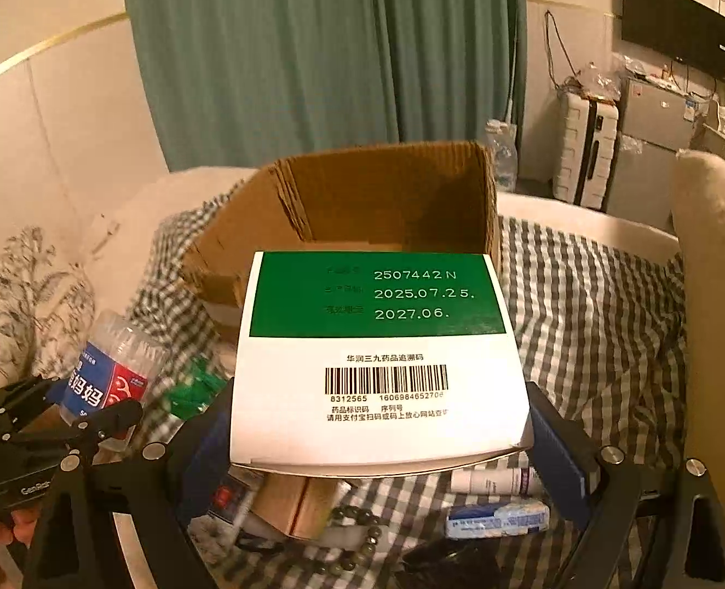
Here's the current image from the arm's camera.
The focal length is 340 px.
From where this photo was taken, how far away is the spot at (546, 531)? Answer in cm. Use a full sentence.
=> The spot at (546, 531) appears at a camera distance of 18.3 centimeters.
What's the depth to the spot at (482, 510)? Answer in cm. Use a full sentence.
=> Measured from the camera, the spot at (482, 510) is 18.9 centimeters away.
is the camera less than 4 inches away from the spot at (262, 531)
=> No.
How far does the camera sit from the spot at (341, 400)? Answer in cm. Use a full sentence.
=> In camera coordinates, the spot at (341, 400) has a depth of 9.1 centimeters.
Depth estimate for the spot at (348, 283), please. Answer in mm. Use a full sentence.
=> The distance from the camera to the spot at (348, 283) is 111 millimeters.
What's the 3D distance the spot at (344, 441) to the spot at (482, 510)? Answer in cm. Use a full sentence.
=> From the spot at (344, 441) to the spot at (482, 510) it is 17.7 centimeters.
